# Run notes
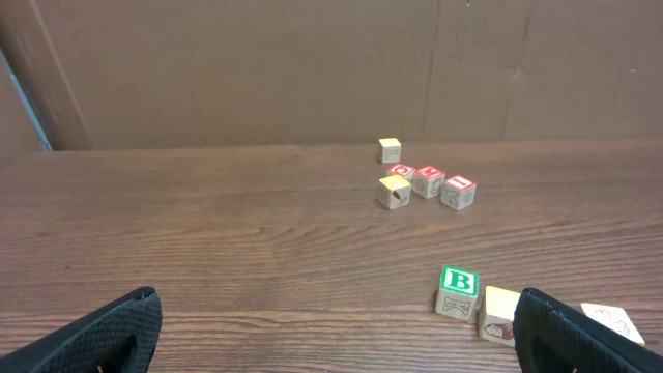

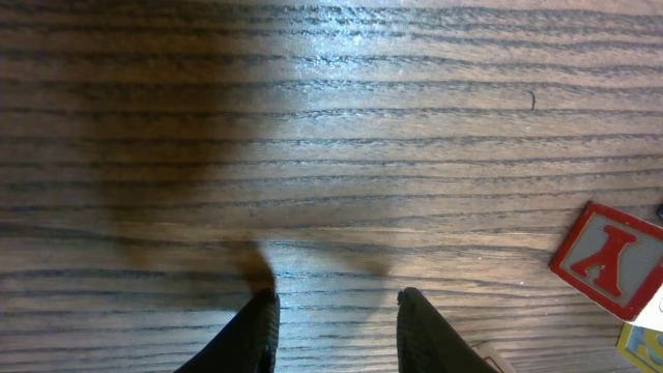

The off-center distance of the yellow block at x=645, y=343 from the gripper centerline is 138 mm right.
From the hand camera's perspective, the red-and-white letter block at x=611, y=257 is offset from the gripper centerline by 5 mm up.
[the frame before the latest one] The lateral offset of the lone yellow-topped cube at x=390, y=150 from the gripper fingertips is 89 mm right.
